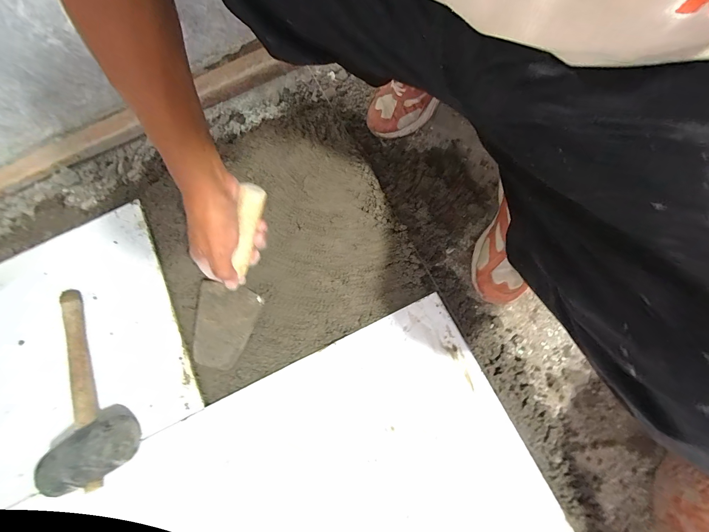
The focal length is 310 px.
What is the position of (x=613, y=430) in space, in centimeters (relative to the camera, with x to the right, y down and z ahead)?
(38.6, 24.5, 45.7)

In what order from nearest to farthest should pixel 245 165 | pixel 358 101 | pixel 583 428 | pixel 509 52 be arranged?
pixel 509 52
pixel 583 428
pixel 245 165
pixel 358 101

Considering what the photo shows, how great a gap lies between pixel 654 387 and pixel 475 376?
29.8 centimetres

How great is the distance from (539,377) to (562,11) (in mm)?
483

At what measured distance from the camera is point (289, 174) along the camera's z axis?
1.826ft

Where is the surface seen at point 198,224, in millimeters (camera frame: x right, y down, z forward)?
(-165, -44, 326)

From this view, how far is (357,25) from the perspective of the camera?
0.270 m

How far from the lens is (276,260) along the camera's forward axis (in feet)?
1.712

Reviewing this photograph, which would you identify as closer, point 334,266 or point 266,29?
point 266,29

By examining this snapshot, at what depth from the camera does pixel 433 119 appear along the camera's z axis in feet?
2.076

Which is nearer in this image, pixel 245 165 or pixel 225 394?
pixel 225 394

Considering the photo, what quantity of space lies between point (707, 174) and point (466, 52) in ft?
0.625

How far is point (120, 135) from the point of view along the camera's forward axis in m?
0.657

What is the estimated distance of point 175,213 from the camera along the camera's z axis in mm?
567

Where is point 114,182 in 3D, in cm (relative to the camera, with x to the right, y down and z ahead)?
(-51.5, -17.9, 65.8)

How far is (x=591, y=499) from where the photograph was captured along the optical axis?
0.427m

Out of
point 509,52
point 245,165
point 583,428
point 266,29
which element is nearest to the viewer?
point 509,52

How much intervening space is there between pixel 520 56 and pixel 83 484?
685 millimetres

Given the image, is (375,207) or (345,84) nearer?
(375,207)

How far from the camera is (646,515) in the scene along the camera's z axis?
0.412m

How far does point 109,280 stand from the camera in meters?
0.544

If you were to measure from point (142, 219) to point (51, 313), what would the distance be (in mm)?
220

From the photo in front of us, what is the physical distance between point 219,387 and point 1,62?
68.9 centimetres
